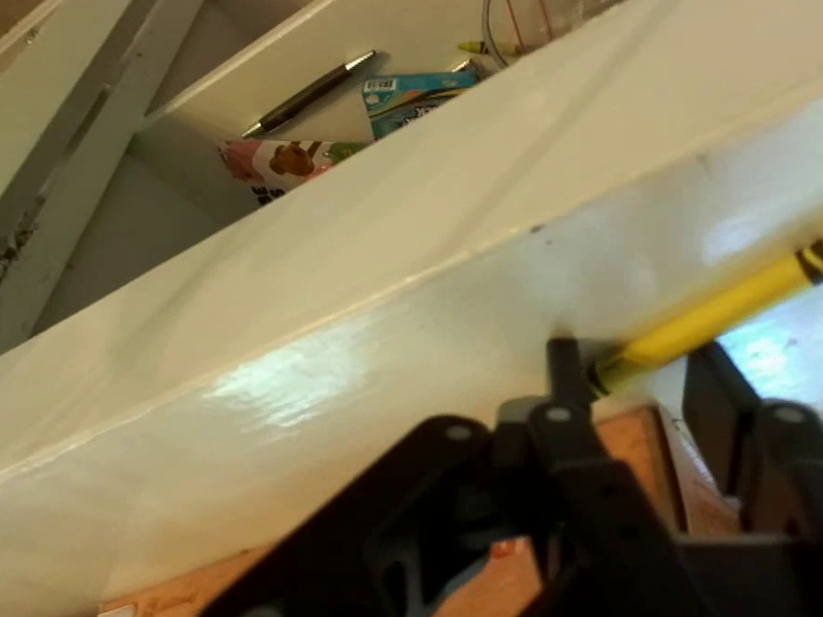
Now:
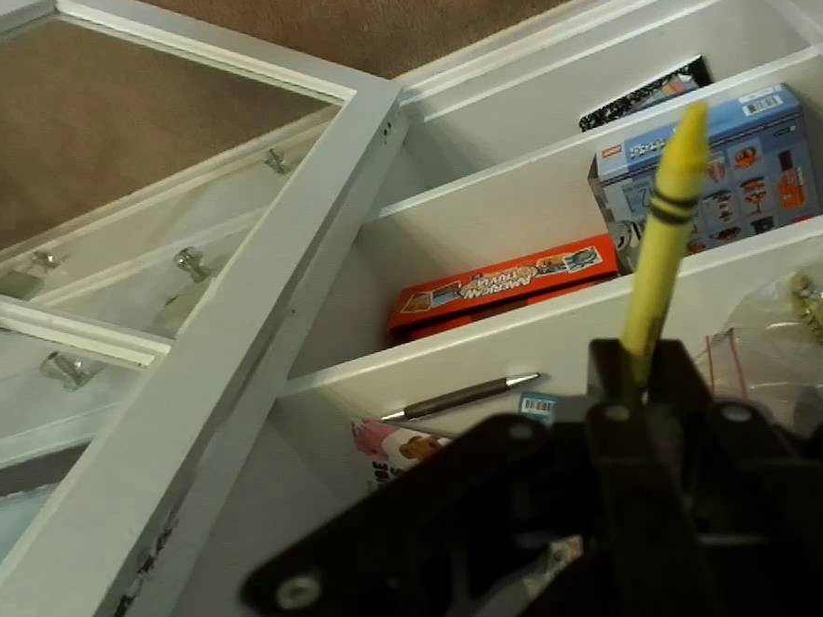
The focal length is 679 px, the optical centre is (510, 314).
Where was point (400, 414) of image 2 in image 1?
[258, 126]
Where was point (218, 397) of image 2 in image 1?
[53, 115]
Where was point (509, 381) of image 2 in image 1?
[348, 65]
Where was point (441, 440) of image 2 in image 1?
[303, 147]
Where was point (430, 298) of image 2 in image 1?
hidden
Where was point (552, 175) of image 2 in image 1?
out of view
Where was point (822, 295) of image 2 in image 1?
out of view
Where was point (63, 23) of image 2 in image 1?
out of view
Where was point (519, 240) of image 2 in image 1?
out of view
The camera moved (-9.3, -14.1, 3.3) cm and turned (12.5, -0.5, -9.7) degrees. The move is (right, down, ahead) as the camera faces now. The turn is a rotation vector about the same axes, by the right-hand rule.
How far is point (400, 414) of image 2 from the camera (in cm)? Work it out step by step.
Match in image 1: (258, 126)
Lens distortion: small
Without the rotation = (258, 126) rotated by (-12.5, 0.5, 9.7) degrees = (296, 241)
Parallax in y = 241 − 414 = -173 px
Pixels from centre = 241 − 314 = -73 px
Depth = (focal length × move down − pixels from centre × move ahead) / parallax = (679 × (-14.1) − (-73) × 3.3) / (-173) = (-9573.9 − (-240.9)) / (-173) = -9333 / (-173) = 53.9 cm
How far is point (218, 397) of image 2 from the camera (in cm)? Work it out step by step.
Match in image 1: (53, 115)
Lens distortion: small
Without the rotation = (53, 115) rotated by (-12.5, 0.5, 9.7) degrees = (109, 200)
Parallax in y = 200 − 397 = -197 px
Pixels from centre = 200 − 314 = -114 px
Depth = (focal length × move down − pixels from centre × move ahead) / parallax = (679 × (-14.1) − (-114) × 3.3) / (-197) = (-9573.9 − (-376.2)) / (-197) = -9197.7 / (-197) = 46.7 cm
